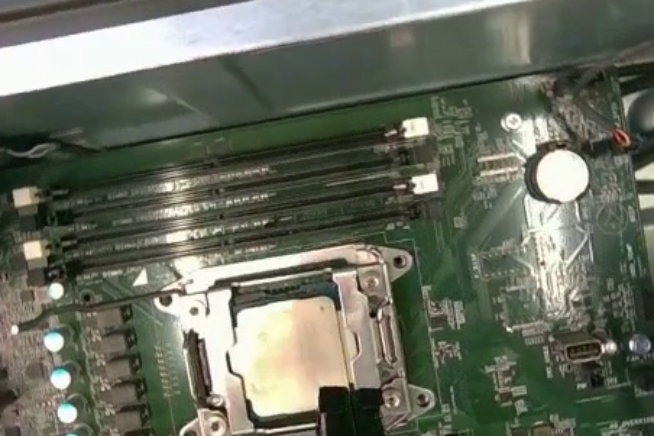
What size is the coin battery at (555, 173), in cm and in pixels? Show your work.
Physical size ≈ 2.4 cm
Opposite edges: (524, 173), (589, 173)
Size in the image = 589 - 524 = 65 px
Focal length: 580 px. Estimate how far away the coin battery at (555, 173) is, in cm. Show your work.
Depth = focal length · physical size / size in the image = 580 · 2.4 / 65 = 21.4 cm
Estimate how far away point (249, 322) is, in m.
0.221
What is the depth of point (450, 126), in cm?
22.5
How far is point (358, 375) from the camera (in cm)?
21.9
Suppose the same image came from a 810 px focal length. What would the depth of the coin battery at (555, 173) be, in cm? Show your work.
Depth = focal length · physical size / size in the image = 810 · 2.4 / 65 = 29.9 cm
